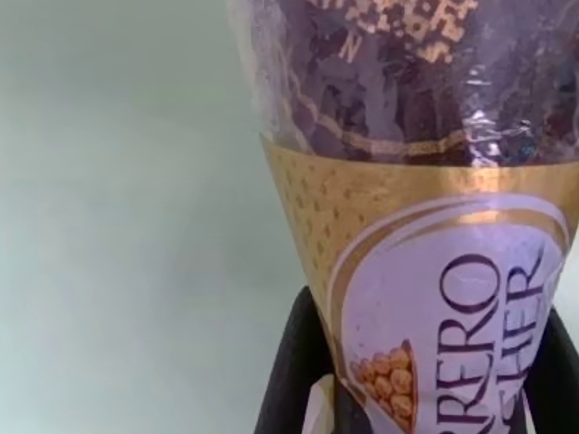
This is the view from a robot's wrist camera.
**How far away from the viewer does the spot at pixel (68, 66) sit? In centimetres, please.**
18.1

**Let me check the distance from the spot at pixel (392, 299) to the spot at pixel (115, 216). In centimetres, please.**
11.3

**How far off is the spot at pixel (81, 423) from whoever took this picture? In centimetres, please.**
19.7

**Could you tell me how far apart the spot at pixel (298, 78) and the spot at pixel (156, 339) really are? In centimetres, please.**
12.1

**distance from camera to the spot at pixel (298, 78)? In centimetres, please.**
7.9

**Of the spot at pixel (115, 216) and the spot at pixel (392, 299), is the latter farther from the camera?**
no

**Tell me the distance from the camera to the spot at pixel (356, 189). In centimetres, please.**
7.9

